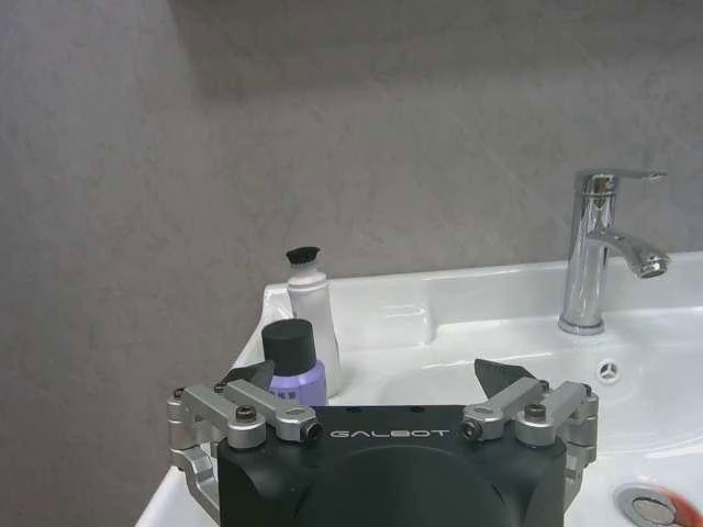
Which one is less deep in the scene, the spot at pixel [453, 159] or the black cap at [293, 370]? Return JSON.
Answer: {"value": "black cap at [293, 370]"}
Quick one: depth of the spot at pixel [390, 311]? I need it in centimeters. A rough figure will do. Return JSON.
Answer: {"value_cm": 53}
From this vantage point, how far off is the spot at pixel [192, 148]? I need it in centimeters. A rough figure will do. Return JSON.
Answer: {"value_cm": 53}
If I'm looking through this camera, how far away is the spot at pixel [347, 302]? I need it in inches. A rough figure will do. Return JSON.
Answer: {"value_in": 21}
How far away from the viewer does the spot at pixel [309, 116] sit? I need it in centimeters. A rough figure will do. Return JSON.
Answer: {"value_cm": 52}
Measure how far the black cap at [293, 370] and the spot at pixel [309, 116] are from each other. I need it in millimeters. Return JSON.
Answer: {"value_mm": 353}
